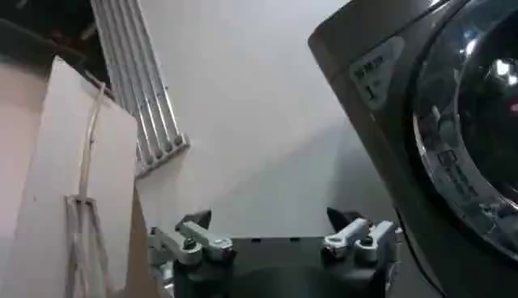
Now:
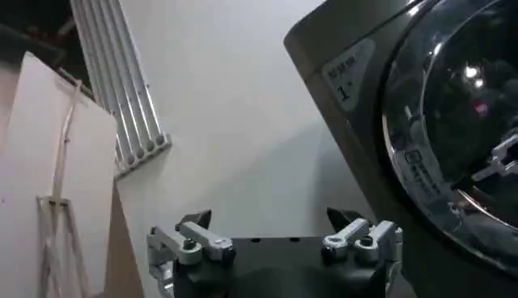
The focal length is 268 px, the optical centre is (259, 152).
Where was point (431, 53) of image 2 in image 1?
[463, 51]
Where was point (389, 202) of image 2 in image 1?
[419, 203]
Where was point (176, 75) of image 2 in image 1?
[194, 77]
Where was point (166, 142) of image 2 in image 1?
[184, 143]
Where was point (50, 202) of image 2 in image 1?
[77, 200]
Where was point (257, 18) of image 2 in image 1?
[275, 18]
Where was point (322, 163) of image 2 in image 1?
[341, 164]
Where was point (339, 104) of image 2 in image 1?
[366, 104]
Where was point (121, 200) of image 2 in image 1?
[140, 200]
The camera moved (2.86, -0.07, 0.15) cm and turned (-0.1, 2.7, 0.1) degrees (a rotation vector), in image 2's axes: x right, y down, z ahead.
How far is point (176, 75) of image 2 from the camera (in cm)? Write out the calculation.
Same point in image 1: (194, 77)
Lens distortion: small
Without the rotation = (194, 77) rotated by (0.1, -2.7, -0.1) degrees = (180, 76)
Disparity in x = 180 - 176 = 4 px, too small to triangulate
Estimated depth ~ 178.0 cm
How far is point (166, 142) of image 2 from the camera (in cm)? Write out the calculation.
Same point in image 1: (184, 143)
Lens distortion: small
Without the rotation = (184, 143) rotated by (0.1, -2.7, -0.1) degrees = (170, 143)
Disparity in x = 170 - 166 = 4 px, too small to triangulate
Estimated depth ~ 171.7 cm
